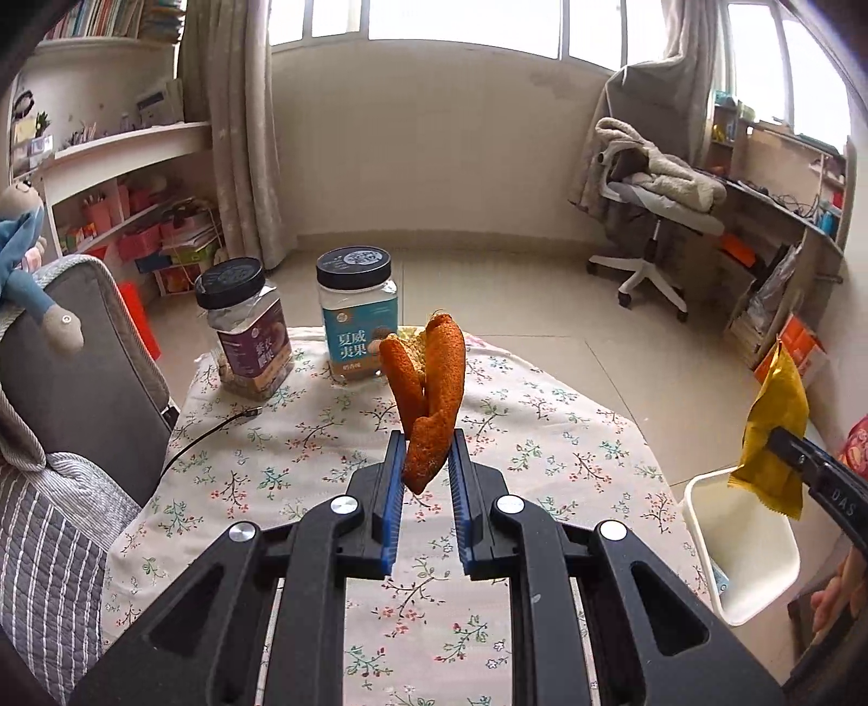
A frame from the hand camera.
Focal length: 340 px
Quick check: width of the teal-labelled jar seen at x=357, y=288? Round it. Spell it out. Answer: nine centimetres
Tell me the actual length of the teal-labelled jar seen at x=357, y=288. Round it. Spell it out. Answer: seventeen centimetres
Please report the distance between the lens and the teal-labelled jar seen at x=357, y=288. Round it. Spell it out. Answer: thirty-seven centimetres
